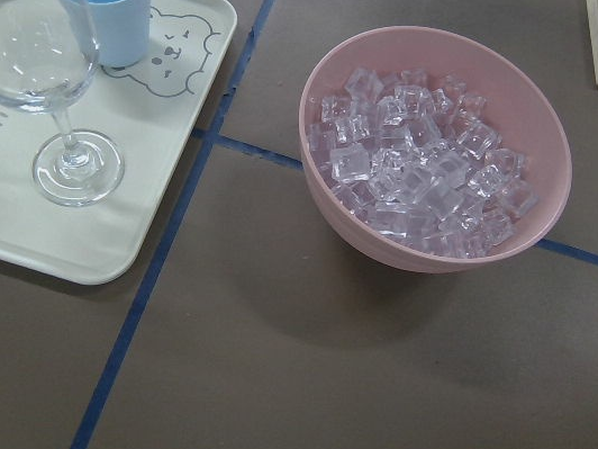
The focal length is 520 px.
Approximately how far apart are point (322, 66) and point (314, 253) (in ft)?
0.475

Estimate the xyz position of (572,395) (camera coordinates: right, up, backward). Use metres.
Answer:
(0.209, -0.131, -0.406)

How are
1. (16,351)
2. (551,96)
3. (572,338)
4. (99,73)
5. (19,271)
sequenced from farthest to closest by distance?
(551,96)
(99,73)
(572,338)
(19,271)
(16,351)

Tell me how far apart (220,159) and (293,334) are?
0.162m

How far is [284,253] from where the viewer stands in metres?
0.419

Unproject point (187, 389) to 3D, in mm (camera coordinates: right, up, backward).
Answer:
(-78, -115, -364)

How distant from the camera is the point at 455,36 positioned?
1.371 feet

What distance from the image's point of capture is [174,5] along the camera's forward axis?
1.679ft

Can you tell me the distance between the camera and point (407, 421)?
378mm

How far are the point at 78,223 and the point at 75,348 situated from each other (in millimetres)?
96

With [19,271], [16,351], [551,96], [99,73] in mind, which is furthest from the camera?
[551,96]

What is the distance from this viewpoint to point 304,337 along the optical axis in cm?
39.3

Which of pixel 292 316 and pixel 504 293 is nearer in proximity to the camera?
pixel 292 316

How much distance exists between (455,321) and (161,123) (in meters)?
0.296

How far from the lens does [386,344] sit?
400 millimetres

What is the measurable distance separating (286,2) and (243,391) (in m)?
0.387

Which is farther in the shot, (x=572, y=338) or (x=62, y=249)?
(x=572, y=338)

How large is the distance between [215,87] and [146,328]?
0.229 m

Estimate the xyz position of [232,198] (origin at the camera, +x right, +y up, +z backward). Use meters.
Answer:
(-0.056, 0.021, -0.433)

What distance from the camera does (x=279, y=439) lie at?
36.0 cm

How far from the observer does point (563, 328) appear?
16.89 inches

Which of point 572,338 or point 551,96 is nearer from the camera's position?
point 572,338

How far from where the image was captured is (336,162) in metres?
0.381
